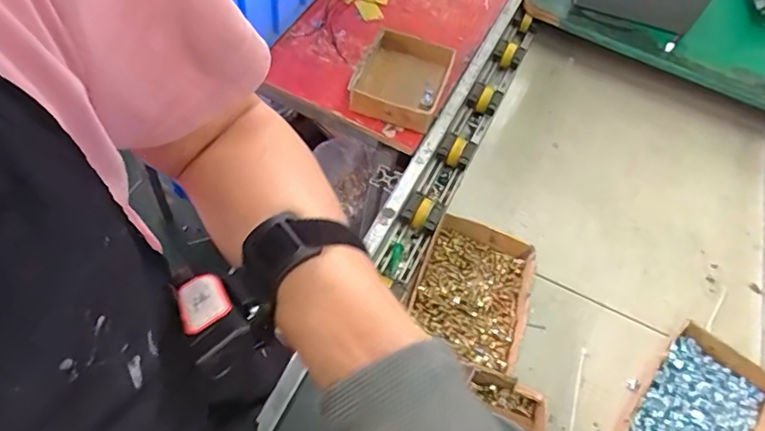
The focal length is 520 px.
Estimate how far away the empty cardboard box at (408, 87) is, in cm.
86.0
